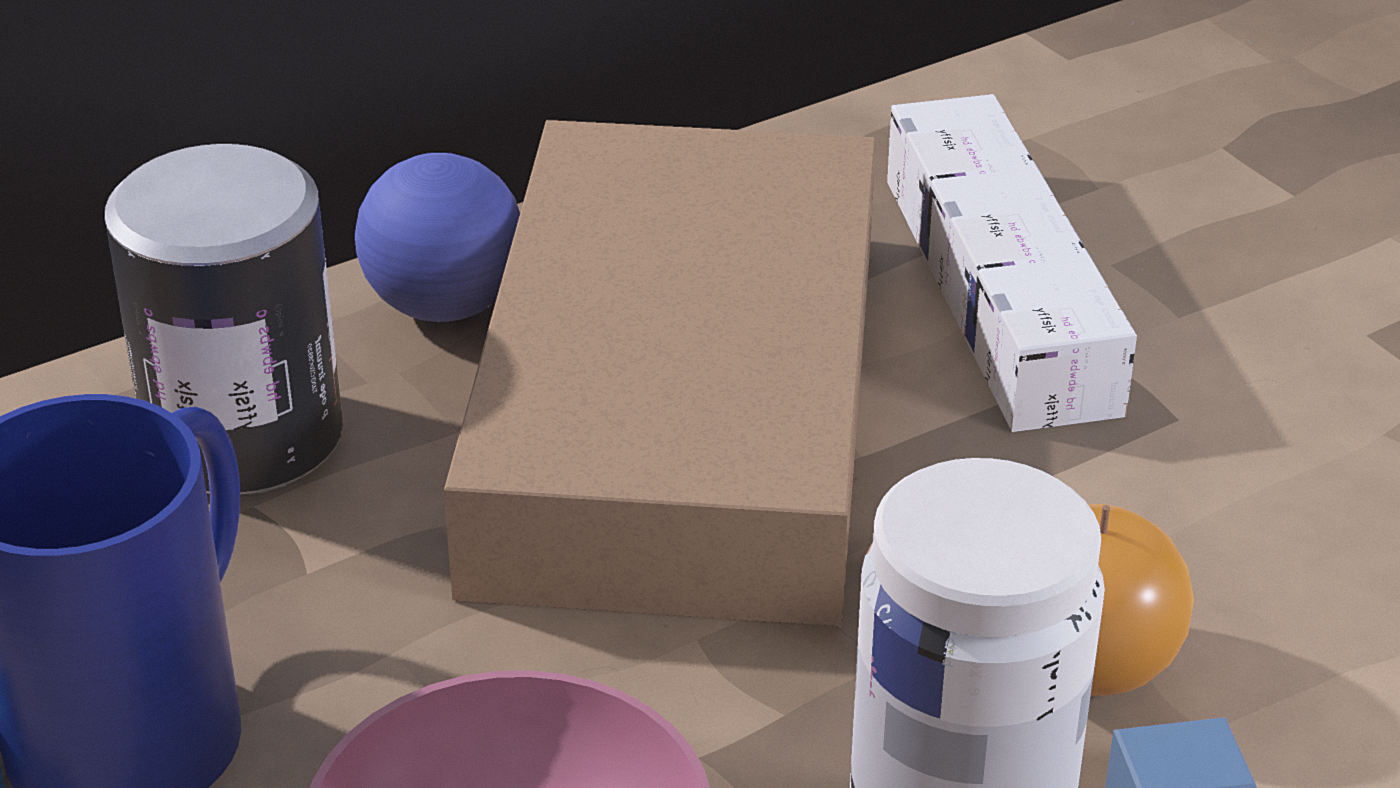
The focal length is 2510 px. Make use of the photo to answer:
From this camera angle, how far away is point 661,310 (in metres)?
0.92

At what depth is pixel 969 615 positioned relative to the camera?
66.3cm

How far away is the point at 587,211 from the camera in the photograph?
975mm

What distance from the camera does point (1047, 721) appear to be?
0.69 metres

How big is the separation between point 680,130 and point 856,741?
367 millimetres

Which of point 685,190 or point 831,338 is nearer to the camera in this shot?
point 831,338

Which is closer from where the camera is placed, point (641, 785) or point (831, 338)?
point (641, 785)

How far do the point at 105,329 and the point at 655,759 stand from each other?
2.226 feet

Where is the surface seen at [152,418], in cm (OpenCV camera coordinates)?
(-16.9, 0.8, 77.6)

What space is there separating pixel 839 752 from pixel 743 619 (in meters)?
0.07

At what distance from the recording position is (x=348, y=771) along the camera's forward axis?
0.77 meters

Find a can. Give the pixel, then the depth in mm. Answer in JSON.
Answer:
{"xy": [231, 303], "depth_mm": 861}

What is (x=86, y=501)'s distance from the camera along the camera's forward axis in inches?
31.59

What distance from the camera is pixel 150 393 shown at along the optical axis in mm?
896

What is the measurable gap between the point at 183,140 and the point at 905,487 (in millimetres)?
734

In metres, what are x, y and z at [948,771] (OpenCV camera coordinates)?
(0.069, 0.105, 0.695)

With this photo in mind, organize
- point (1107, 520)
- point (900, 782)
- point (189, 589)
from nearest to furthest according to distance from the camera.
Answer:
point (900, 782) < point (189, 589) < point (1107, 520)

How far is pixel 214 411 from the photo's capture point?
0.89 metres
